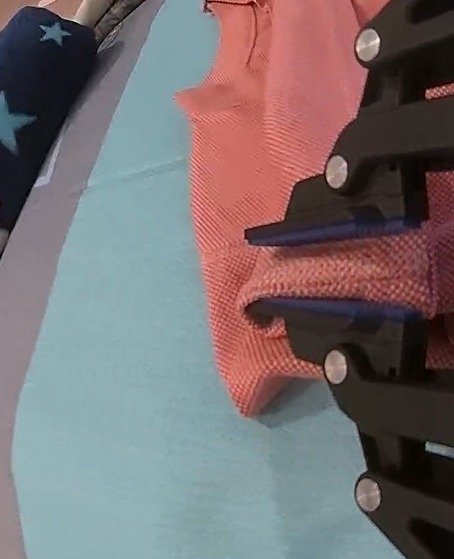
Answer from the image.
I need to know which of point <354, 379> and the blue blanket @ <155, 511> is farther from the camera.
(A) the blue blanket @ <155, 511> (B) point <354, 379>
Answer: A
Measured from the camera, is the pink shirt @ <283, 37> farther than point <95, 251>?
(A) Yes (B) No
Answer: B
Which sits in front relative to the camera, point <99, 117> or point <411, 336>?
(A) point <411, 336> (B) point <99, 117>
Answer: A
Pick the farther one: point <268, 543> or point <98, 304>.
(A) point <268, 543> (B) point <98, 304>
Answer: B
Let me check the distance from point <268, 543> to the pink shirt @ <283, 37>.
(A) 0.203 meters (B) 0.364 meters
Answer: A
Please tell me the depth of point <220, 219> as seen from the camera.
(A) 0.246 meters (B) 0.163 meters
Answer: B
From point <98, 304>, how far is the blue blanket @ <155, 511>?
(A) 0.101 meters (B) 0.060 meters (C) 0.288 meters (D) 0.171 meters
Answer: A
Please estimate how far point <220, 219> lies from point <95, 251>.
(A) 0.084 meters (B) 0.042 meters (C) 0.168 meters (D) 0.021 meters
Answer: A
